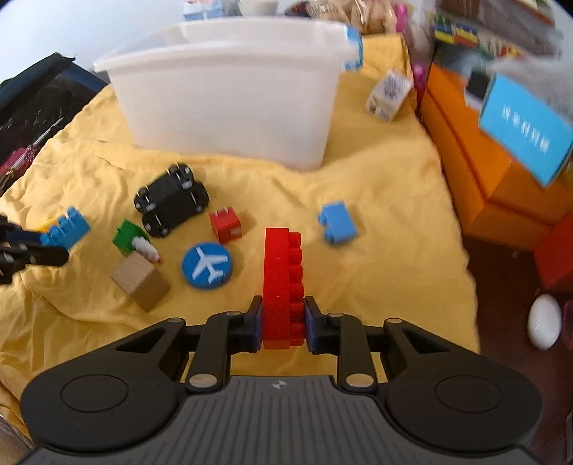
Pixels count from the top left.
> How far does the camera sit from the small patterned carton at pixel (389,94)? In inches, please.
Around 13.7 inches.
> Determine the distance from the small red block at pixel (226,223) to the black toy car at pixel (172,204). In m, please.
Around 0.058 metres.
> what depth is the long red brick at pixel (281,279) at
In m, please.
Around 0.133 metres.
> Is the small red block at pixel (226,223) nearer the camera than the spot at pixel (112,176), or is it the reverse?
The small red block at pixel (226,223).
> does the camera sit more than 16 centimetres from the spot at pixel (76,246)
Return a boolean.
True
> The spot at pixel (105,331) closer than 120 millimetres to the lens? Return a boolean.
False
